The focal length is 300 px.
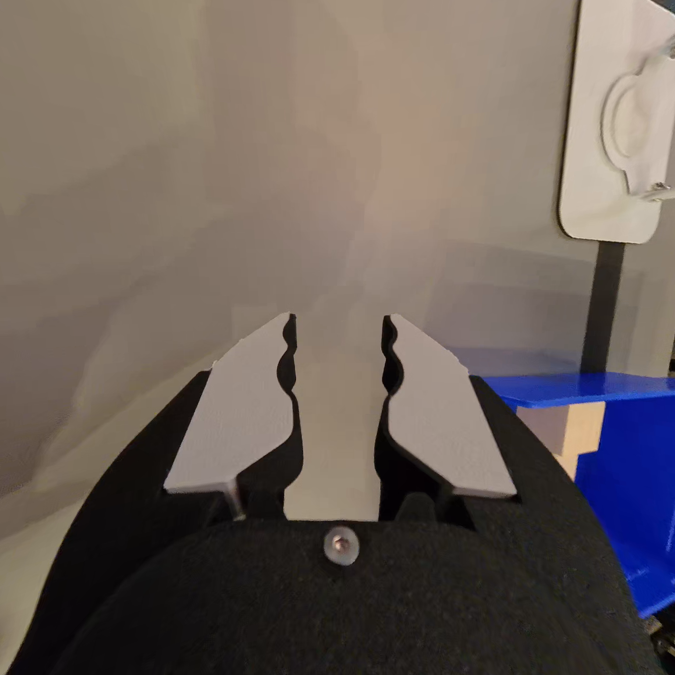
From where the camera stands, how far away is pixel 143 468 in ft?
0.210

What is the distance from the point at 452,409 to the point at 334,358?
0.163m

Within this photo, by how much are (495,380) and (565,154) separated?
230mm

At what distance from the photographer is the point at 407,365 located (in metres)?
0.095

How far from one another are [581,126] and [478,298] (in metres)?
0.195

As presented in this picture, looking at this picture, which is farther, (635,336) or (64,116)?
(635,336)

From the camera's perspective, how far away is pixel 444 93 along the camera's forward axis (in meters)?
0.239

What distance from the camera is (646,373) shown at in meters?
0.392

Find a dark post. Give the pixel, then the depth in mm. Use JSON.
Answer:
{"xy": [604, 309], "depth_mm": 344}

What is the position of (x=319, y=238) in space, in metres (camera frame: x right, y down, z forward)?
(-0.014, -0.074, 0.221)

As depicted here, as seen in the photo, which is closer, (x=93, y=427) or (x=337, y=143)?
(x=93, y=427)

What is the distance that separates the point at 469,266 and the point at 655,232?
282 millimetres

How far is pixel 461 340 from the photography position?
279mm

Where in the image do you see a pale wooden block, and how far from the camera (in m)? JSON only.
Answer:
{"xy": [581, 427], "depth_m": 0.272}

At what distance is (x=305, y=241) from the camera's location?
21.8 centimetres

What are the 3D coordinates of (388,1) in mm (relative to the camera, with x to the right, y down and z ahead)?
(36, -240, 215)

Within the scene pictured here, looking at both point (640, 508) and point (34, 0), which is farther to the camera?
point (640, 508)

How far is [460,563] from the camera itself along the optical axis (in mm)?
47

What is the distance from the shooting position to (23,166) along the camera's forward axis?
16.2cm
